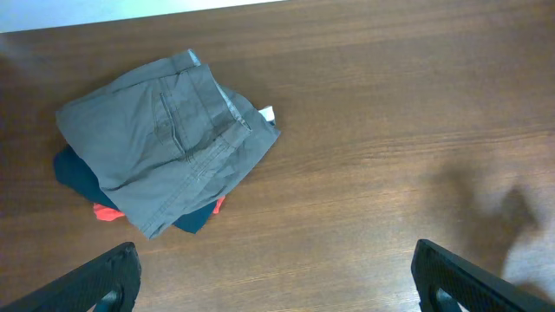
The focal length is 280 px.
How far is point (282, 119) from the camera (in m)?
0.565
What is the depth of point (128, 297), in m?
0.088
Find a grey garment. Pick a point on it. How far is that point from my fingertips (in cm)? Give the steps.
Where the fingertips would meet: at (275, 256), depth ≈ 9.5 cm
Grey garment: at (170, 137), depth ≈ 44.0 cm
Ahead = object depth - fingertip depth = 44.0 - 9.5 = 34.5 cm
Right of the fingertips ≈ -16.8 cm
Down from the fingertips ≈ -6.4 cm
Distance = sqrt(ahead^2 + right^2 + down^2) = sqrt(34.5^2 + (-16.8)^2 + (-6.4)^2) = 38.9 cm
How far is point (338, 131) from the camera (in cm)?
55.9
